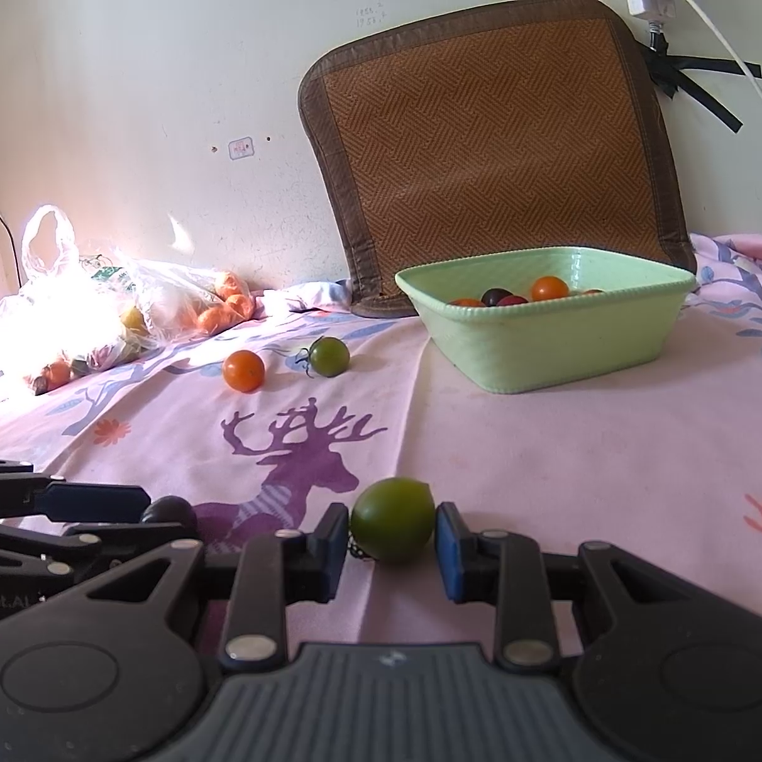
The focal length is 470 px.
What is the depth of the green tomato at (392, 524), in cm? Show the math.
Physical size ~ 2.7 cm
Endpoints: (392, 477), (392, 564)
Size in pixels = 564 - 477 = 87 px
Depth = focal length * physical size / size in pixels = 470 * 2.7 / 87 = 14.6 cm
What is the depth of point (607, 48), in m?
0.339
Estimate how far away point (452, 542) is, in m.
0.105
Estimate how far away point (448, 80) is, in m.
0.399
